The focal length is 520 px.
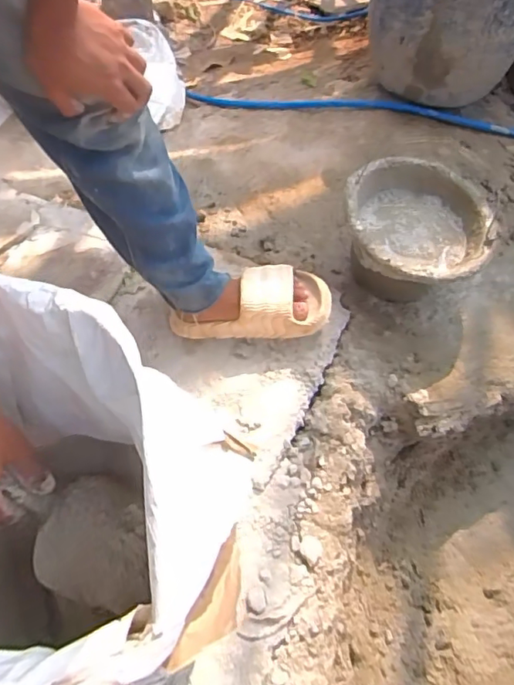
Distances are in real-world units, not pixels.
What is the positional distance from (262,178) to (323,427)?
0.576 metres

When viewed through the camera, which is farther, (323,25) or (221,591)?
(323,25)

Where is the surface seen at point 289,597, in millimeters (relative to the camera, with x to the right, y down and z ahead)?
(45, 303, 728)

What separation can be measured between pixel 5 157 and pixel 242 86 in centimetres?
66.5

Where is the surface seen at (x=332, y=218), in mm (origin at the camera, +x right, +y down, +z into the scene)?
(156, -263, 1021)

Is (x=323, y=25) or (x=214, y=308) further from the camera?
(x=323, y=25)

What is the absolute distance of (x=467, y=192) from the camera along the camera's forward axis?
822 millimetres

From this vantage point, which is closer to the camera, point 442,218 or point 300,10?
point 442,218

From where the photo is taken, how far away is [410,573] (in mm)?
925

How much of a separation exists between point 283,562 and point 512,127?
1156mm

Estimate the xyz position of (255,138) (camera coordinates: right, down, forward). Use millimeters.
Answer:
(-3, -501, 1181)

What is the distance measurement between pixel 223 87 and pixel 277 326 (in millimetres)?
968

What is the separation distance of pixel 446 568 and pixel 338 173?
77.2 centimetres

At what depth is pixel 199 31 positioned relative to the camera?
69.96 inches

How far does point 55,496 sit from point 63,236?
66.2 cm

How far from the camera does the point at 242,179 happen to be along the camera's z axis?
43.70 inches

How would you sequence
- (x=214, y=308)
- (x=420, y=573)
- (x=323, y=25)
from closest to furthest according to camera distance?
(x=214, y=308), (x=420, y=573), (x=323, y=25)

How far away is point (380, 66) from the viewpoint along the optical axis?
1.183 m

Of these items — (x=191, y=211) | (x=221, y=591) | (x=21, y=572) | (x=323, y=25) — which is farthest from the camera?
(x=323, y=25)

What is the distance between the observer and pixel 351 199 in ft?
2.614

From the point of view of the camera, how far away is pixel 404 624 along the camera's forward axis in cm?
89.2

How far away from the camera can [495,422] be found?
983 mm

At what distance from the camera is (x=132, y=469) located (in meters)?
0.625
